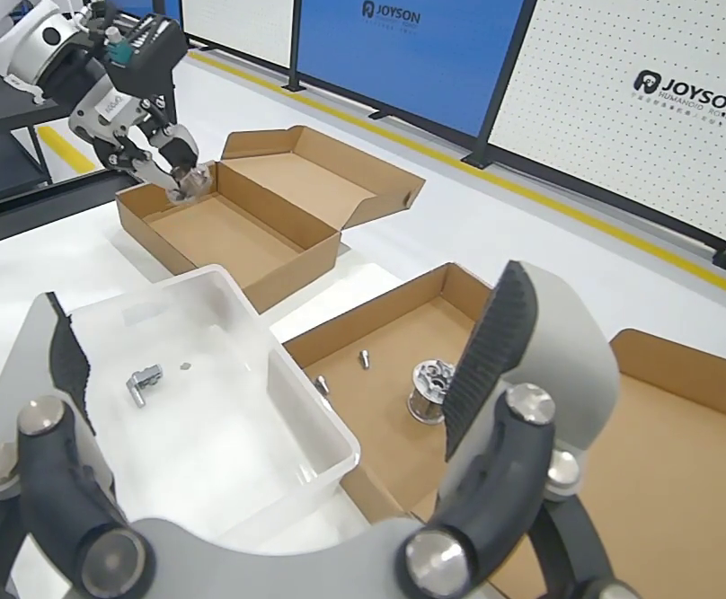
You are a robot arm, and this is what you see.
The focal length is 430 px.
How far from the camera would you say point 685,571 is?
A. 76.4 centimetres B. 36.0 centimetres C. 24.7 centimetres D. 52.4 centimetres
B. 36.0 centimetres
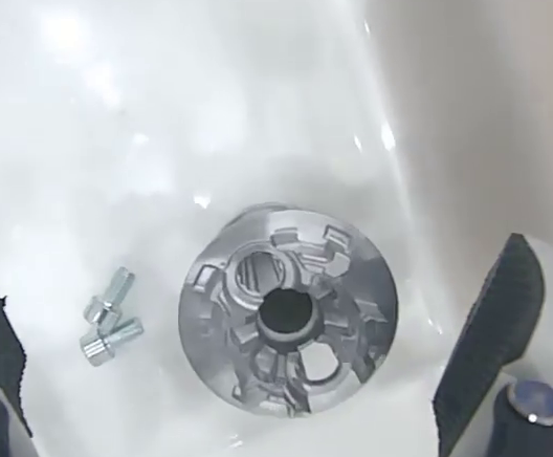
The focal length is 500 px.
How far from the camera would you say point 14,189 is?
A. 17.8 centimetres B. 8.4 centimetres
A. 17.8 centimetres
